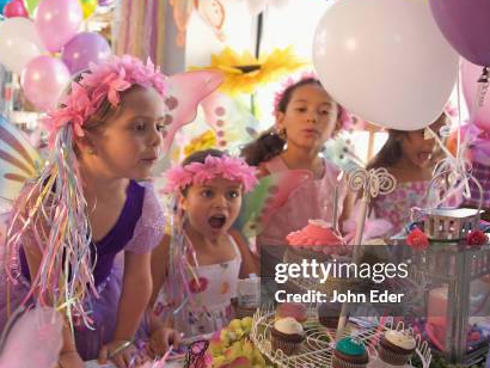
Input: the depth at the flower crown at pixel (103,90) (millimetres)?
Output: Depth: 1584 millimetres.
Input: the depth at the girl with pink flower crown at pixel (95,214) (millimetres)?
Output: Depth: 1681 millimetres.
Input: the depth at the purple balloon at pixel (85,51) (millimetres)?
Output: Depth: 3319 millimetres.
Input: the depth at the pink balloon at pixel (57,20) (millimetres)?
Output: Depth: 3313 millimetres.
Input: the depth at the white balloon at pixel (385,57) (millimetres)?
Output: Depth: 1624 millimetres.
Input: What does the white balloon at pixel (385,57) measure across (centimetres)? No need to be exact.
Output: Close to 26 centimetres.
